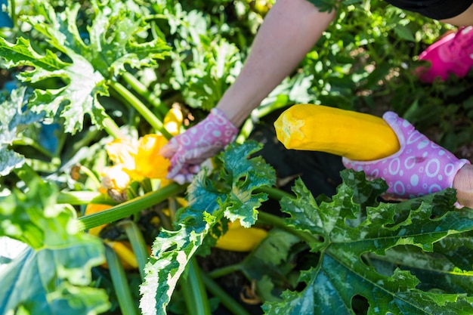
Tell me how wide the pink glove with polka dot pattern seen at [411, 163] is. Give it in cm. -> 9.2 cm.
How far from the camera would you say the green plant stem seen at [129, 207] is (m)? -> 1.135 m.
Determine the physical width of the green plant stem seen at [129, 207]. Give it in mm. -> 19 mm.
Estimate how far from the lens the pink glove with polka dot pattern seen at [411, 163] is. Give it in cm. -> 107.2 cm.
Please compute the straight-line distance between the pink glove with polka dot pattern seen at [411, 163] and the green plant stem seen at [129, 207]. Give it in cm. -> 39.6 cm.
